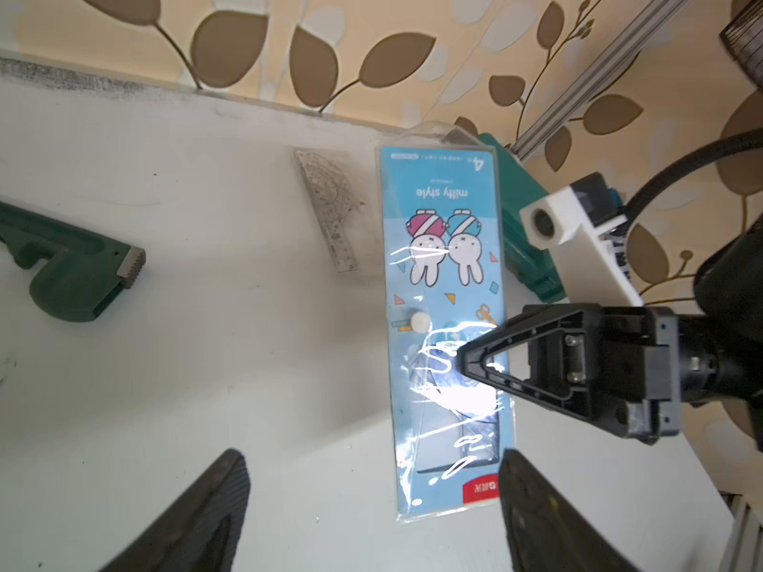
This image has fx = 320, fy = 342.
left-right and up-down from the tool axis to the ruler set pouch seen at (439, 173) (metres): right by 0.044, up by 0.054
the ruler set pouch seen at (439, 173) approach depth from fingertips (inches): 6.2
